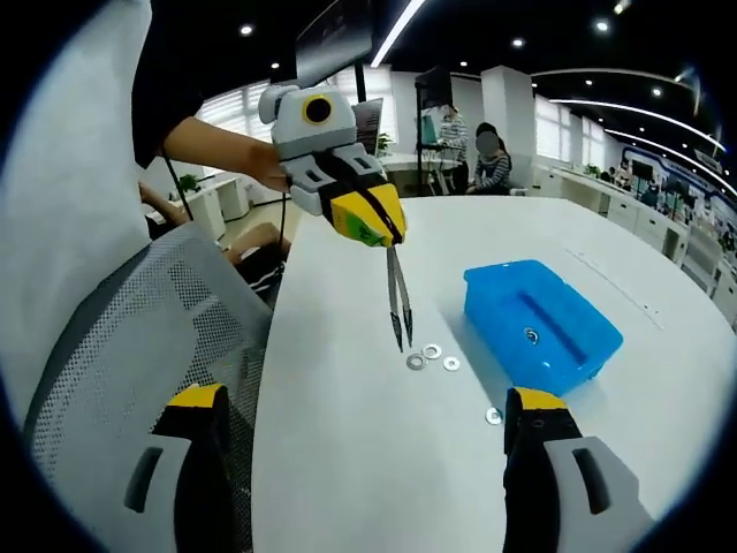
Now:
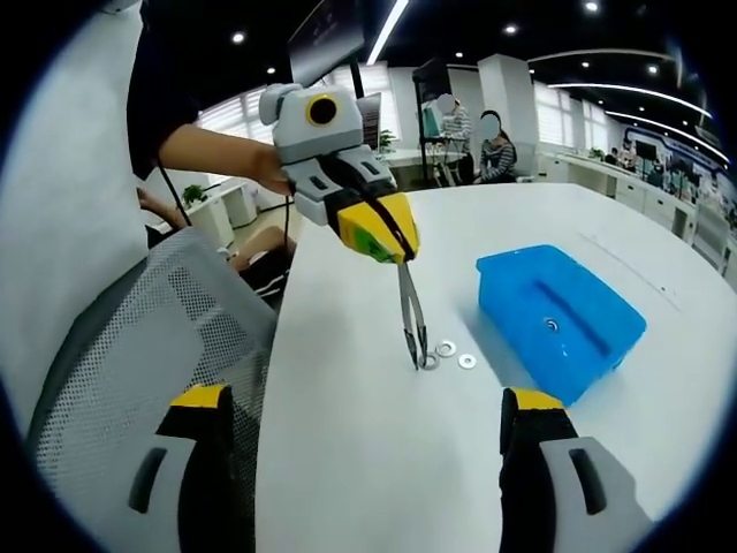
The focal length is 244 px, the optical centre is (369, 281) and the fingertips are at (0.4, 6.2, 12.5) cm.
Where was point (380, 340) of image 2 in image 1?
[369, 339]
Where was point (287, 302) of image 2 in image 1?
[281, 297]
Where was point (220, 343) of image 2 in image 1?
[214, 334]
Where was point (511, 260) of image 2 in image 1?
[498, 273]
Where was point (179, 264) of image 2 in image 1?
[178, 257]
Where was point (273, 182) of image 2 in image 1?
[270, 179]
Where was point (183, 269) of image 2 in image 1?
[183, 262]
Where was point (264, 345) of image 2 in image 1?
[257, 338]
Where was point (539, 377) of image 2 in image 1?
[519, 382]
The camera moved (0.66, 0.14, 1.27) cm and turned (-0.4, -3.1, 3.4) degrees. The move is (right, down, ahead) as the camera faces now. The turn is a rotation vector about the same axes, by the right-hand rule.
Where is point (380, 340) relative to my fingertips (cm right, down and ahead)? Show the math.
In image 1: (369, 339)
Lens distortion: small
Without the rotation = (369, 339) rotated by (0.4, 3.1, -3.4) degrees = (386, 337)
Disparity in x = 386 - 380 = 6 px, too small to triangulate
Depth by eye ~ 23.1 cm
Right of the camera = (x - centre x) * depth / focal length = (380 - 369) * 23.1 / 244 = 1.0 cm
Down from the camera = (y - centre y) * depth / focal length = (340 - 281) * 23.1 / 244 = 5.6 cm
From the fingertips = (right, down, depth) - fingertips = (1.0, 5.6, 23.1) - (0.4, 6.2, 12.5) = (0.6, -0.6, 10.6) cm
Is that point where the fingertips would close? no
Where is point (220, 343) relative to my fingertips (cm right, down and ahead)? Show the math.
In image 1: (214, 334)
Lens distortion: large, but it mostly cancels out here
Without the rotation = (214, 334) rotated by (0.4, 3.1, -3.4) degrees = (235, 339)
Disparity in x = 235 - 220 = 15 px
Pixels from centre = 235 - 369 = -134 px
Depth = (focal length * move right - pixels from centre * move ahead) / disparity = (244 * 0.66 - (-134) * 1.27) / 15 = (161.04 - (-170.18)) / 15 = 331.22 / 15 = 22.1 cm
Right of the camera ~ -16.0 cm
Down from the camera ~ 6.7 cm
From the fingertips = (right, down, depth) - fingertips = (-16.0, 6.7, 22.1) - (0.4, 6.2, 12.5) = (-16.4, 0.5, 9.6) cm
Is that point where the fingertips would close? no
